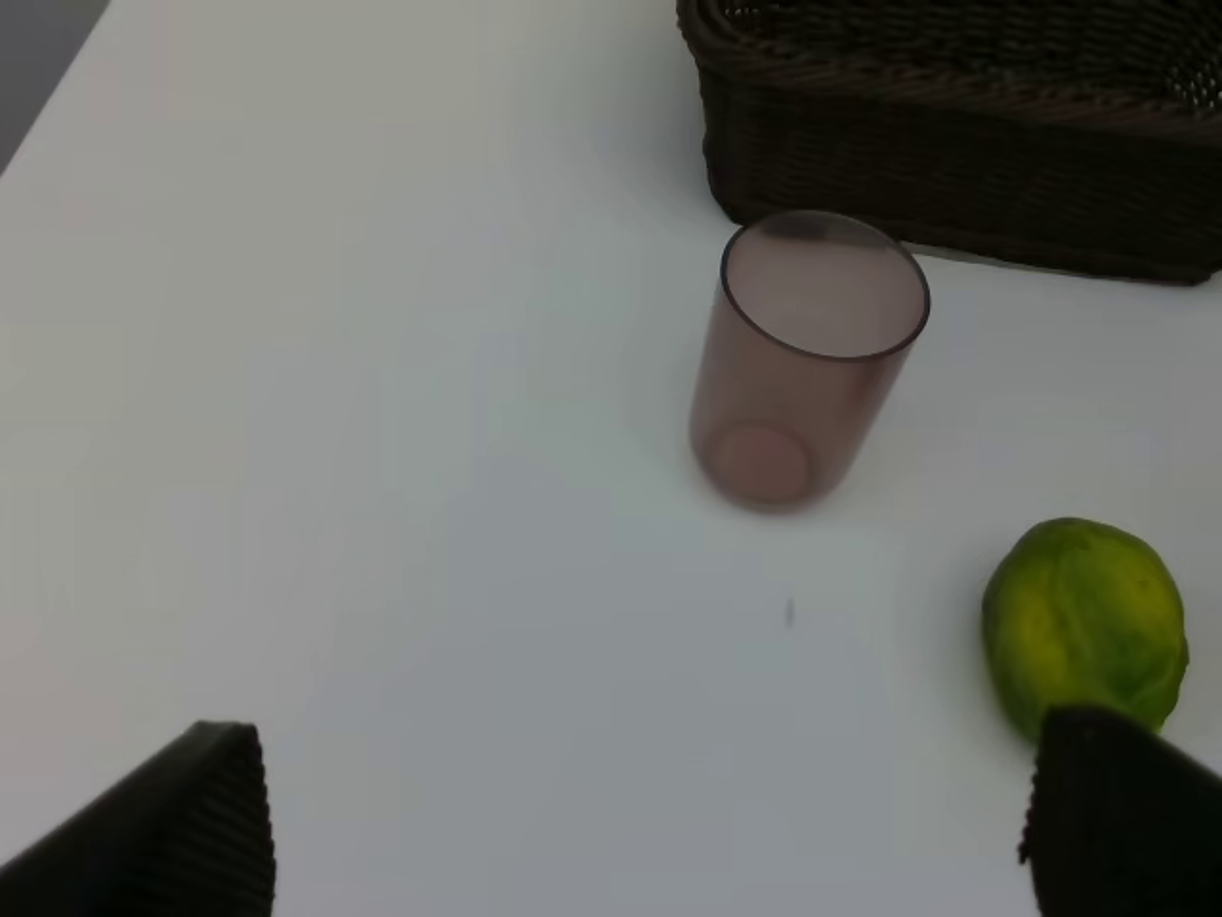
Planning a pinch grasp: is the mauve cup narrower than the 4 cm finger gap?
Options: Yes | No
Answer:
No
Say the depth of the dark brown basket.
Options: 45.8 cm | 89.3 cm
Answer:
45.8 cm
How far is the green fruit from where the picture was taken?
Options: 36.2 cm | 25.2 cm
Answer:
36.2 cm
